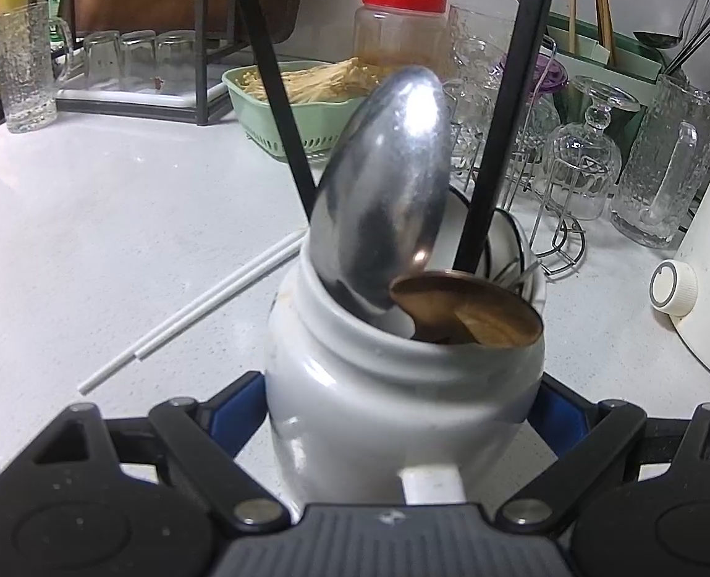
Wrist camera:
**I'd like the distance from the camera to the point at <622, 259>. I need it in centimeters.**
Approx. 34.8cm.

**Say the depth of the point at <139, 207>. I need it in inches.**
Approx. 13.2in.

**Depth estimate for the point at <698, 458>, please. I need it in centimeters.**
Approx. 5.9cm.

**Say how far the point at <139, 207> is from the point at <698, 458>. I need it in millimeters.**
Approx. 372mm.

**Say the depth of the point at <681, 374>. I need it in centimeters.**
Approx. 25.1cm.

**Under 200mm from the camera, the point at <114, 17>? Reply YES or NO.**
NO.

